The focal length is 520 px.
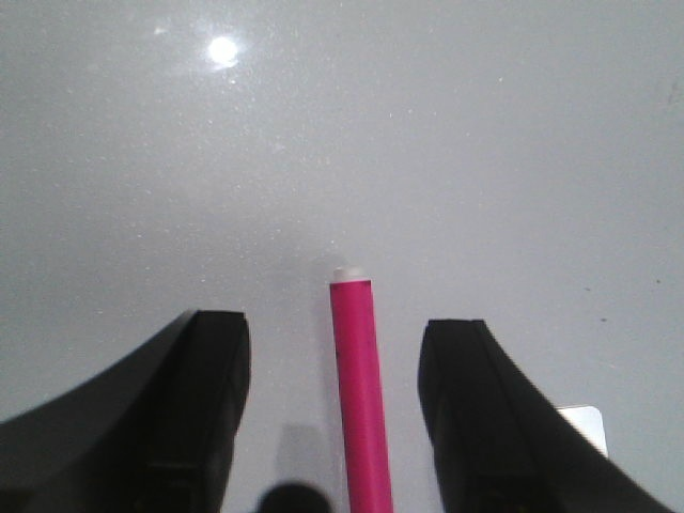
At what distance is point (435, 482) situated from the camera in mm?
198

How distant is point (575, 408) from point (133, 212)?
187mm

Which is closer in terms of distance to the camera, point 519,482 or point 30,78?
point 519,482

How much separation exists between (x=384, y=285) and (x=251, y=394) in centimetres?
6.5

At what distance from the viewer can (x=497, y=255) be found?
8.25 inches

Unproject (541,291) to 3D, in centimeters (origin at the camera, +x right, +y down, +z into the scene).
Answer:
(7.9, 2.3, 20.8)

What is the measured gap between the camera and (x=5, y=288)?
20.0 centimetres

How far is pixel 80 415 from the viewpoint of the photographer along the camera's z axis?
74 millimetres

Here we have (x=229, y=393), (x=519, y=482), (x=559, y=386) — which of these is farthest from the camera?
(x=559, y=386)

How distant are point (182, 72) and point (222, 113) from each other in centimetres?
2.4

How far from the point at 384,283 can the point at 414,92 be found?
80 millimetres

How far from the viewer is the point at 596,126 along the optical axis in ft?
0.716

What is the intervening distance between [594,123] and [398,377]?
132 mm

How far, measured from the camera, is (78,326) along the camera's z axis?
199mm

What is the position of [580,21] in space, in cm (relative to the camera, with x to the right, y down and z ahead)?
(10.1, -9.0, 22.4)

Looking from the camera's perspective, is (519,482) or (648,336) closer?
(519,482)

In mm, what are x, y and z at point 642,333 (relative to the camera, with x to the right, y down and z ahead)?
(118, 40, 208)

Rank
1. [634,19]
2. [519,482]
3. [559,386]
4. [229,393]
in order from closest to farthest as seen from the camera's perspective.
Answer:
1. [519,482]
2. [229,393]
3. [559,386]
4. [634,19]

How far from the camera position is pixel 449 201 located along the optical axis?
212 millimetres

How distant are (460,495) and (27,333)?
180 millimetres

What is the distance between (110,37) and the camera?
21.5cm

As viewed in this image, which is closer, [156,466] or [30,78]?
[156,466]

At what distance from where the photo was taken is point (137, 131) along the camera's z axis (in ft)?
0.690
